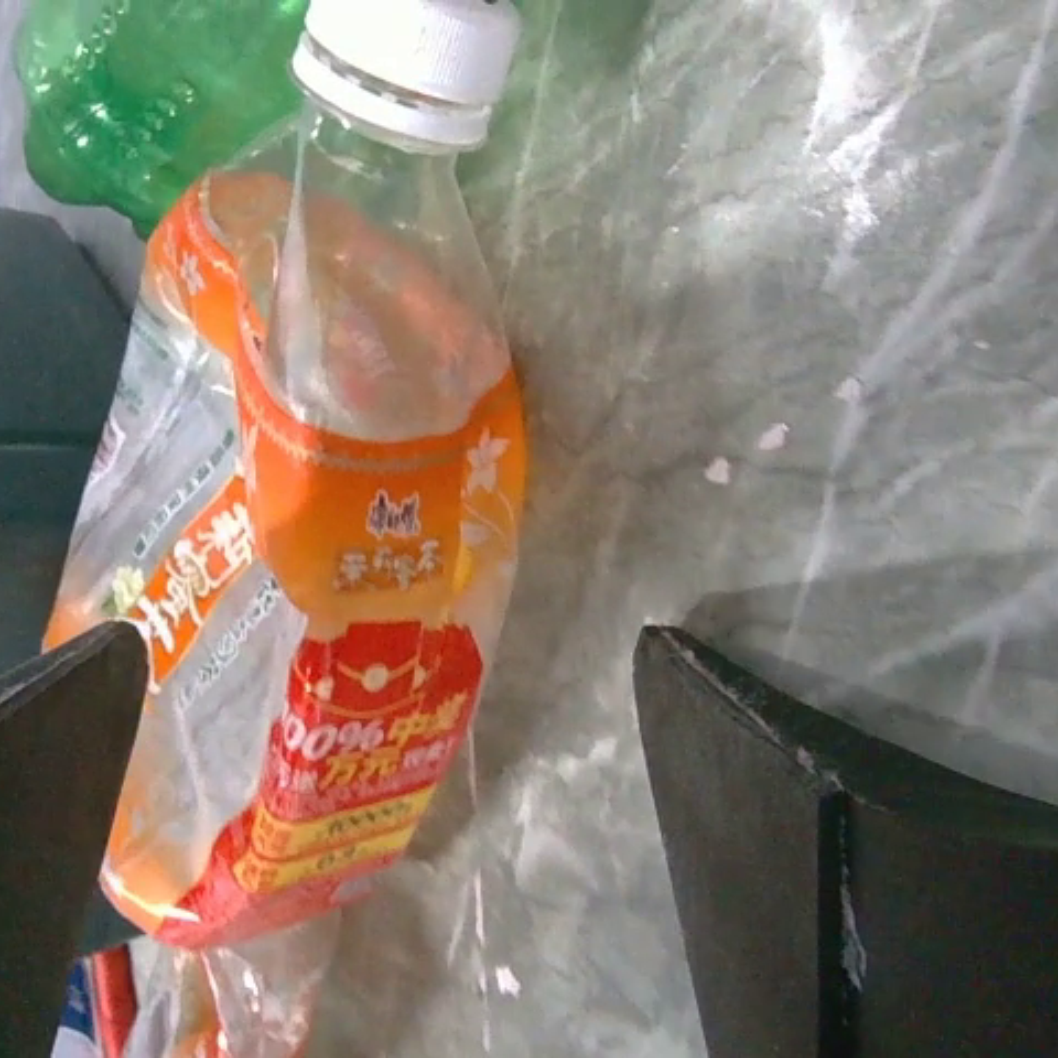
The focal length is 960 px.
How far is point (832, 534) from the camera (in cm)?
12.8
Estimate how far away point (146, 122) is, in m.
0.195
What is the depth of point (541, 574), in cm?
18.1
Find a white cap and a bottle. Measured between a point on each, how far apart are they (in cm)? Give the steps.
White cap: at (406, 60), depth: about 13.0 cm
Bottle: at (296, 530), depth: about 14.0 cm
Gap across the image: about 6.6 cm
Depth gap = 14.0 - 13.0 = 1.0 cm
Straight-line distance = sqrt(gap across the image^2 + depth gap^2) = sqrt(6.6^2 + 1.0^2) = 6.7 cm
